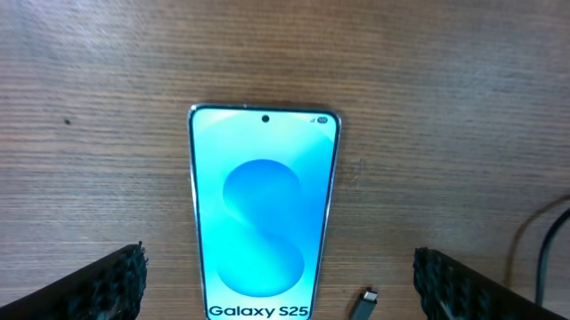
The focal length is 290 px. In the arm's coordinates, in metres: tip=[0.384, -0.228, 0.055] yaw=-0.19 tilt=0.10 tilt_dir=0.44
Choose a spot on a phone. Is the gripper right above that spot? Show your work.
Phone: at (264, 148)
Where the gripper would land: (274, 184)
Error right in the image ≈ -0.005 m
Error up in the image ≈ 0.020 m
Image right, in the arm's axes = (cos(yaw), sin(yaw)) = (cos(-0.19), sin(-0.19)) = (0.982, -0.189)
Image up, in the arm's axes = (-sin(yaw), cos(yaw)) = (0.189, 0.982)
Move = error right · image right + error up · image up = -0.005 · (0.982, -0.189) + 0.020 · (0.189, 0.982) = (-0.001, 0.021) m
Goal = tip + move = (0.384, -0.228) + (-0.001, 0.021) = (0.383, -0.207) m
Distance to move = √((-0.001)² + 0.021²) = 0.021 m
Lined up (within 0.02 m)? 0.021 ≥ 0.02, so no
